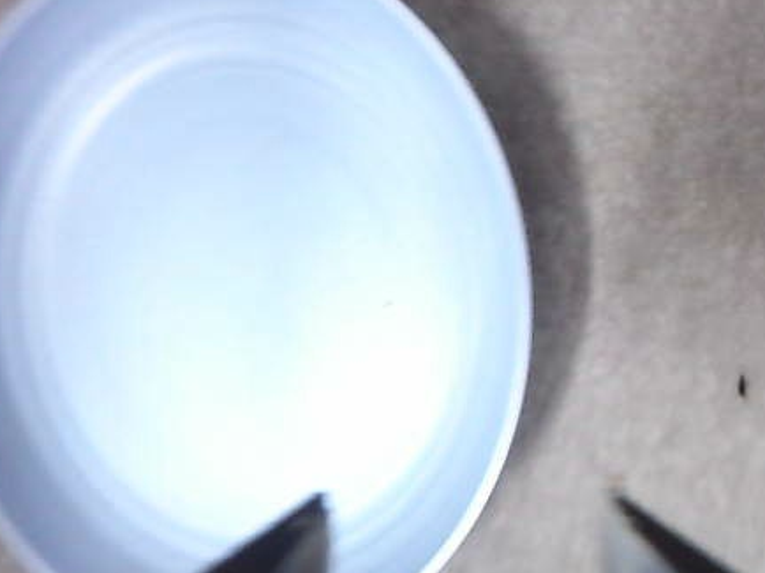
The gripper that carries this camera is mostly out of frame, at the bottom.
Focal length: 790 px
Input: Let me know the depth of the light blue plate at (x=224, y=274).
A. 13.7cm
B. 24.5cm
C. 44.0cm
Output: B
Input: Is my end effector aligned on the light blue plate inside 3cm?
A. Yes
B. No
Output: B
